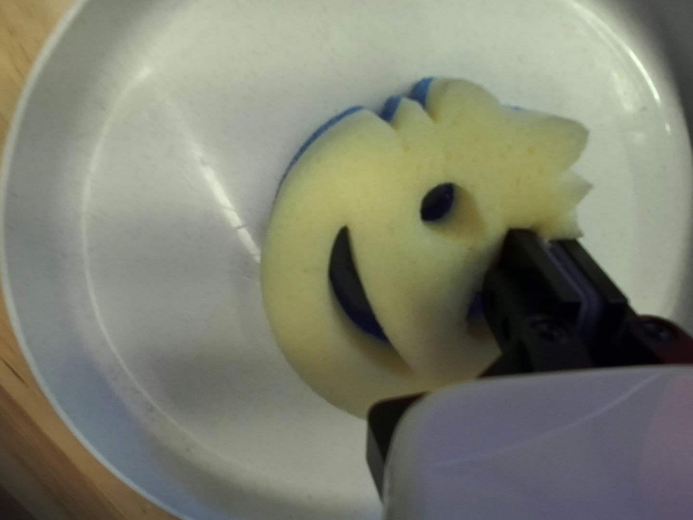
which farther the sponge located at (x=301, y=279) or the surface at (x=465, y=456): The sponge located at (x=301, y=279).
deeper of the surface at (x=23, y=124) and the surface at (x=283, y=470): The surface at (x=283, y=470).
the surface at (x=442, y=239) z-depth: 15 cm.
sensor-to-surface at (x=290, y=374) distance: 20 cm.
the surface at (x=238, y=78) depth: 16 cm.
